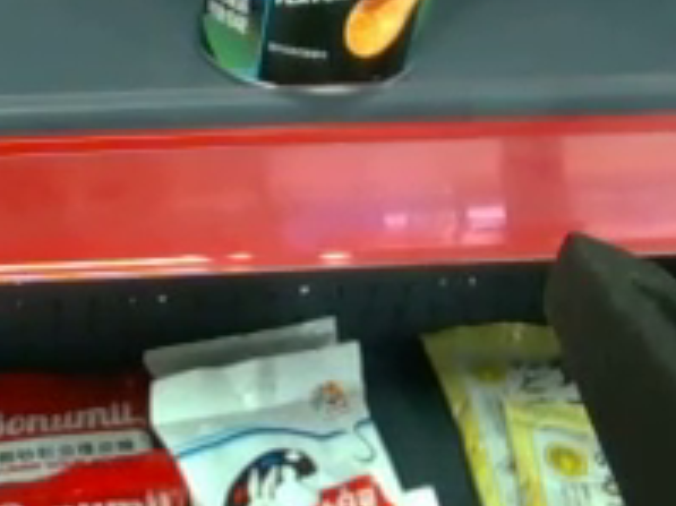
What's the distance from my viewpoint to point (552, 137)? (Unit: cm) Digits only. 33.5
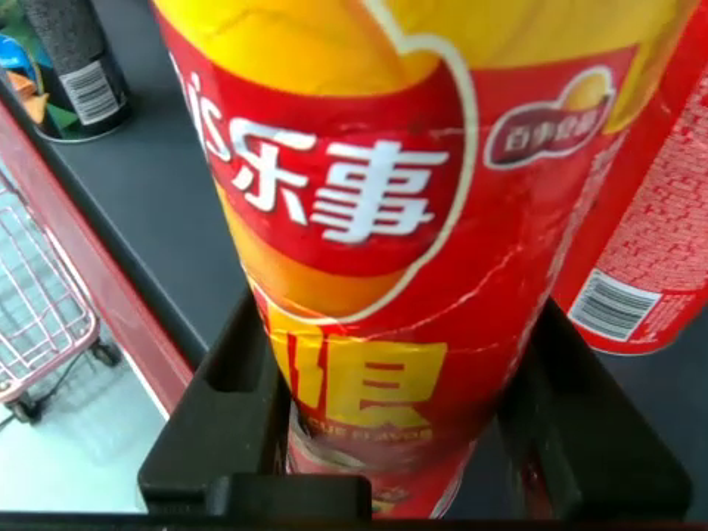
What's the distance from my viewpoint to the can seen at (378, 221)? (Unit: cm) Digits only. 5.2
